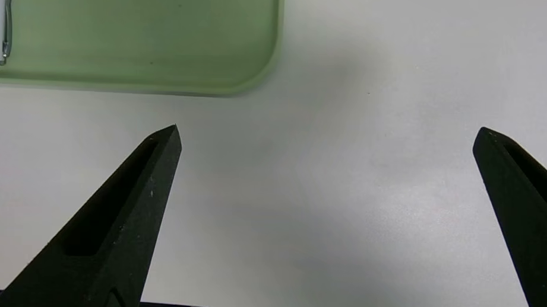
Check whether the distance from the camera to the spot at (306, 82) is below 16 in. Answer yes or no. yes
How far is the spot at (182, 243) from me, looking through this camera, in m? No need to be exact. 0.25 m.
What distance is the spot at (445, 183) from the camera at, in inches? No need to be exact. The camera is 9 in from the spot at (445, 183).
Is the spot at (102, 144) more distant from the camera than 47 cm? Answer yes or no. no
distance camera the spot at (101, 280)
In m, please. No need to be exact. Looks like 0.08 m.
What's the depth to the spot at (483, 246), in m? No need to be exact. It's roughly 0.23 m from the lens.
